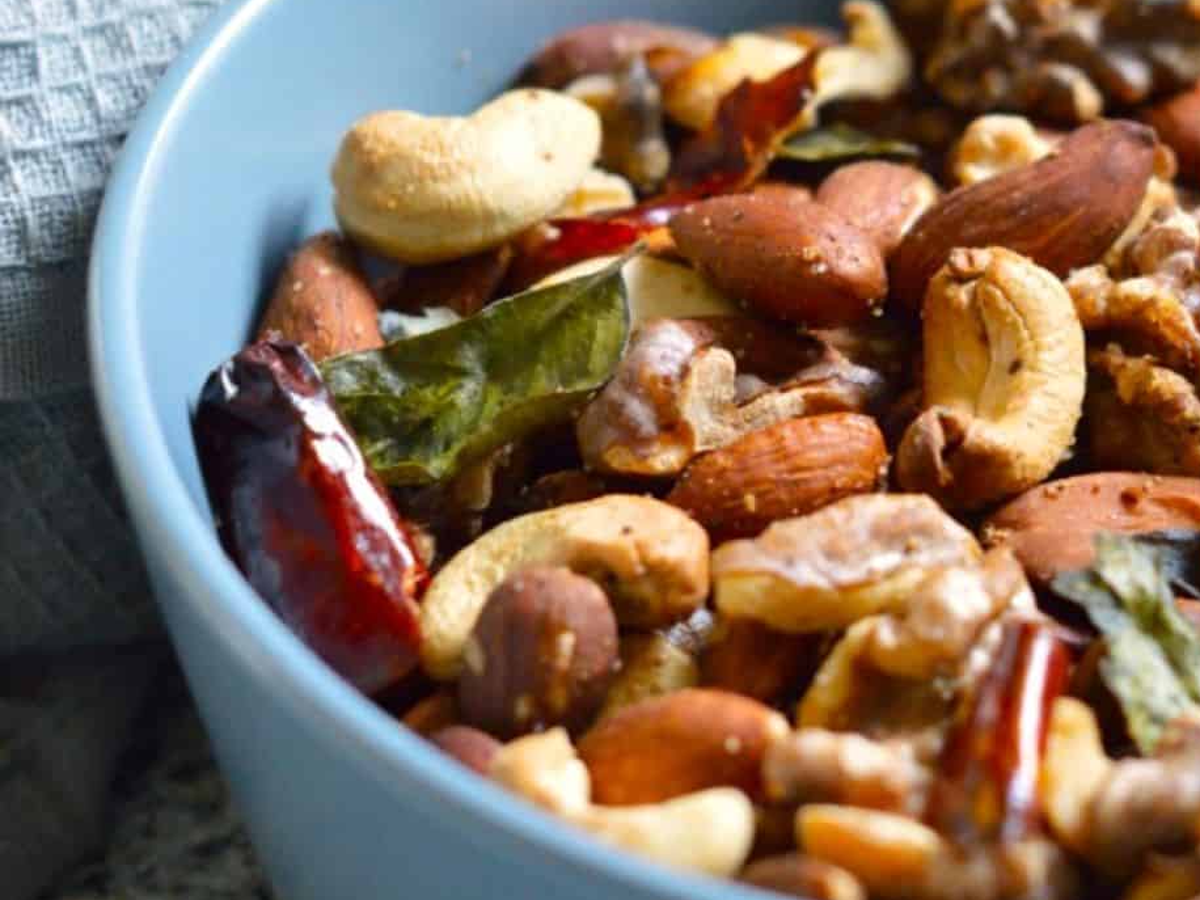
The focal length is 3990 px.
Q1. Need to know how long the cashew nut seen at (581, 544) is before moving on. Give it in centimetres. Reply in plain English.
A1. I'd say 2.4 cm.

Q2. What's the camera's distance to the whole almond seen at (1038, 207)? Give it in centimetres. Reply in plain English.
A2. Roughly 35.5 cm.

Q3. How long is the whole almond seen at (1038, 207), measured along its longest visible side? Give it in centimetres. Reply in plain English.
A3. About 2.6 cm.

